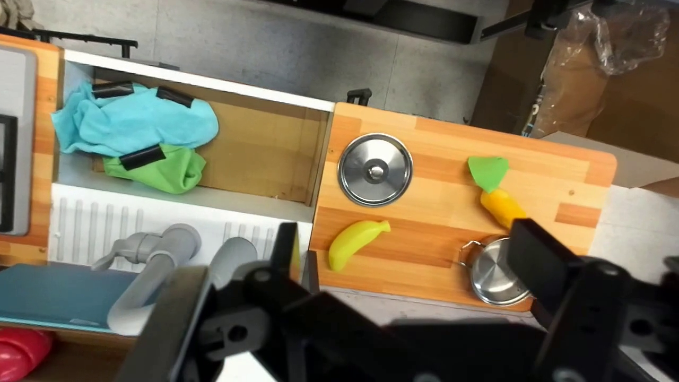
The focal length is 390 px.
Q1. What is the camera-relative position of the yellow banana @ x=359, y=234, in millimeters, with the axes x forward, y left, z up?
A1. (502, -27, -56)

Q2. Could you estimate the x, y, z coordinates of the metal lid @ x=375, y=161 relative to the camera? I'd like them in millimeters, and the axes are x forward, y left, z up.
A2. (500, -48, 38)

